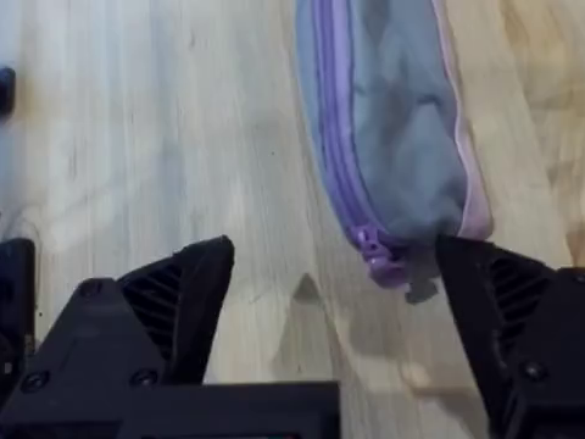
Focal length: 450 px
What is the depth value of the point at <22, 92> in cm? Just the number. 42.9
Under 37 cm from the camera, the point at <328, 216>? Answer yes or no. yes
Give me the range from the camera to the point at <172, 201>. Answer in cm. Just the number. 33.0
